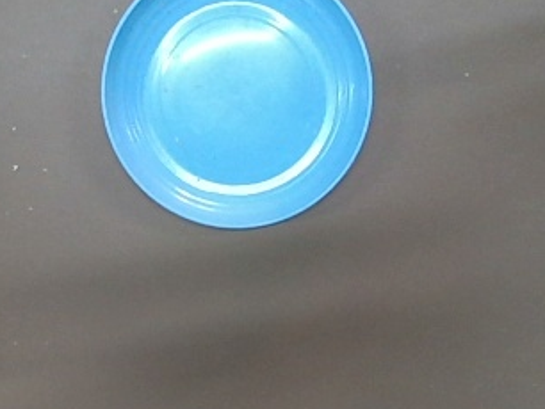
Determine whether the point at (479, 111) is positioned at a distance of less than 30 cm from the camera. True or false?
False
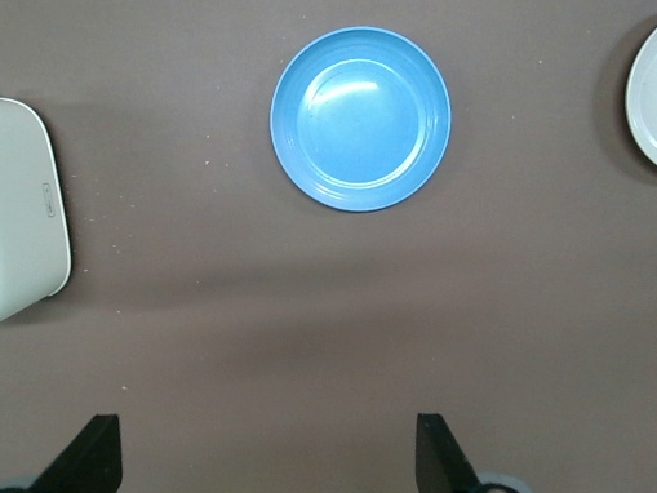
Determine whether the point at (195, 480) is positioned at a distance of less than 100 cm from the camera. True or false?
True
